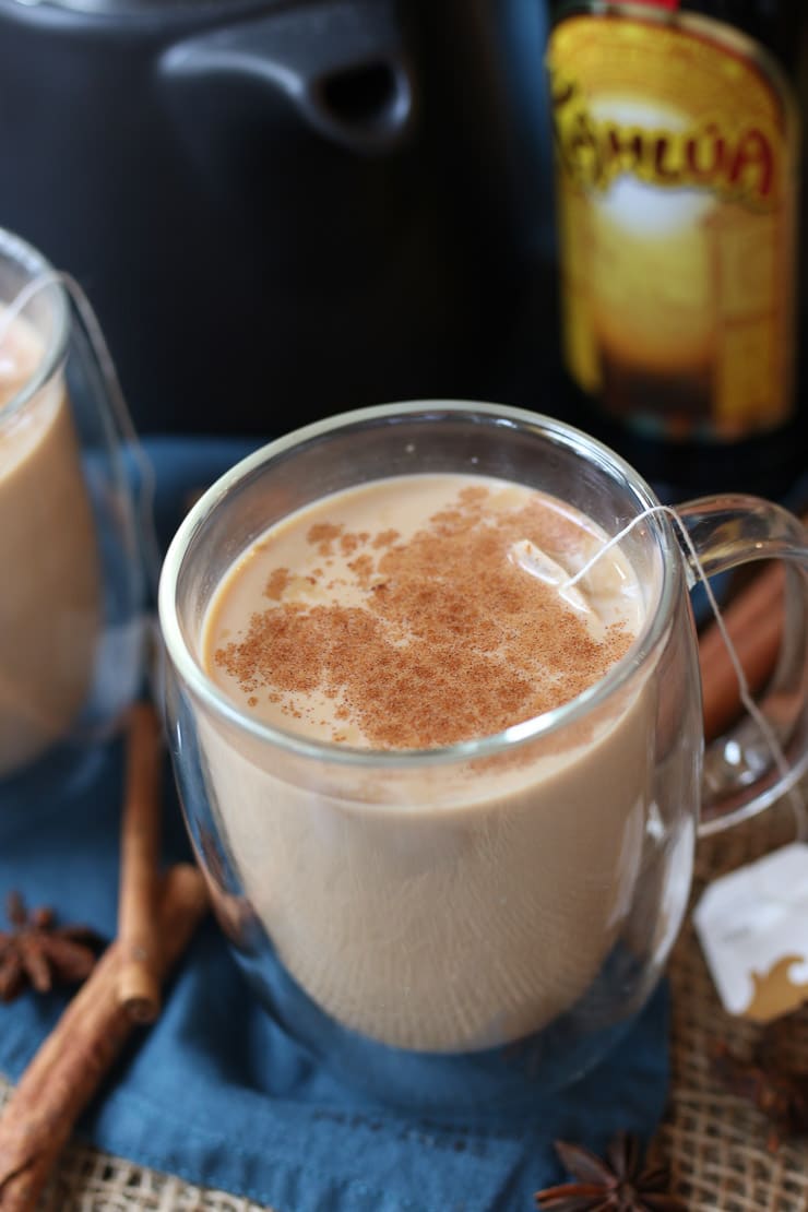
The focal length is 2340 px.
Question: The cinnamon stick located at x=140, y=868 and the rim of glass mug located at x=456, y=749: which one is nearer to the camera?
Answer: The rim of glass mug

Question: Depth of the spot at pixel x=223, y=382 from the viewer?
Answer: 550 mm

Question: Measure how far the rim of glass mug located at x=456, y=749 and the spot at pixel x=223, y=382 are from each other.
Answer: 222 mm

Question: What's the distance from my viewpoint to the spot at pixel x=169, y=280?
Answer: 529 mm

Question: How far apart, point to point, are the spot at pixel x=161, y=939 and the cinnamon stick located at x=140, y=868?
Answer: 18 mm

Question: Between the spot at pixel x=344, y=317 and the spot at pixel x=169, y=280, how far is it?
Answer: 41 mm

